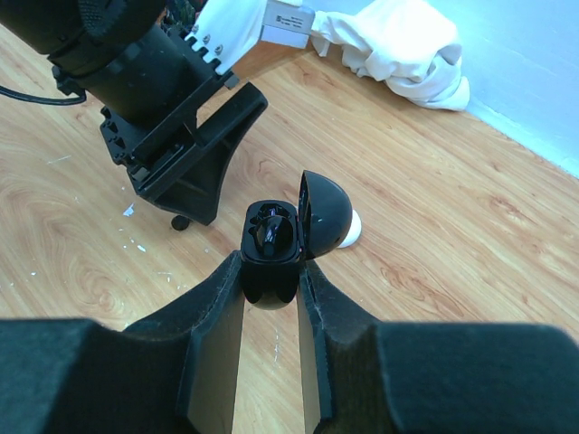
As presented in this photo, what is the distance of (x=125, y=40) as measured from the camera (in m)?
0.175

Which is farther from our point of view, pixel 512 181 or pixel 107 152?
pixel 512 181

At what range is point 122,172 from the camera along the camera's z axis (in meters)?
0.341

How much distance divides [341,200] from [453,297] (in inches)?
10.21

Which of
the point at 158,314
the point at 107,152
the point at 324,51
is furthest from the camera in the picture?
the point at 324,51

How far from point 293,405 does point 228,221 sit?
164 mm

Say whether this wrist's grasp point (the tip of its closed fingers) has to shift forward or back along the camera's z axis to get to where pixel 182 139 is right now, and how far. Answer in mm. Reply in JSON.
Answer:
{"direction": "forward", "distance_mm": 71}

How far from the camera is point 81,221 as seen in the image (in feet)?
0.986

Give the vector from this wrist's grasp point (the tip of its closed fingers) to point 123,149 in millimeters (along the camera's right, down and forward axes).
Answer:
(-96, -60, 71)

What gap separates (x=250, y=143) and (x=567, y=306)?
368 mm

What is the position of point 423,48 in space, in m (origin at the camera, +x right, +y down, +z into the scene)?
(0.167, -0.202, 0.424)

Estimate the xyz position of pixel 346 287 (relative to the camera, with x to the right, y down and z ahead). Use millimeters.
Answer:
(53, 64, 312)

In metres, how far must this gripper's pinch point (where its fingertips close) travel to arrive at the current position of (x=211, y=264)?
0.163

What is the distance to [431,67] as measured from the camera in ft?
1.439

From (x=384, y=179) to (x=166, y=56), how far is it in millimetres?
280

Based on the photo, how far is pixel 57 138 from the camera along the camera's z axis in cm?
35.1

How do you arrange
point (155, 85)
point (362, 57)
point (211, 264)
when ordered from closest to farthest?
point (155, 85)
point (211, 264)
point (362, 57)

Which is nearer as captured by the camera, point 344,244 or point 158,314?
point 158,314

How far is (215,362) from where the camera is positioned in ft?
0.265

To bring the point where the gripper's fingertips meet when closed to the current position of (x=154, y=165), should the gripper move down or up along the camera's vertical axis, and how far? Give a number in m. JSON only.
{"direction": "up", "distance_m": 0.050}

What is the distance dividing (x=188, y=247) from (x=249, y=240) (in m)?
0.197

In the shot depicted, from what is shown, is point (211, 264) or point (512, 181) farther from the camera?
point (512, 181)

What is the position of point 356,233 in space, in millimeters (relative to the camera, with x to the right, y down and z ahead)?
(65, 18, 330)

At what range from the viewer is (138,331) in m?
0.067

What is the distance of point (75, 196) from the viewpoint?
31.5 centimetres

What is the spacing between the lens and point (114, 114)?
0.233 metres

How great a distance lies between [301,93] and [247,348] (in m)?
0.348
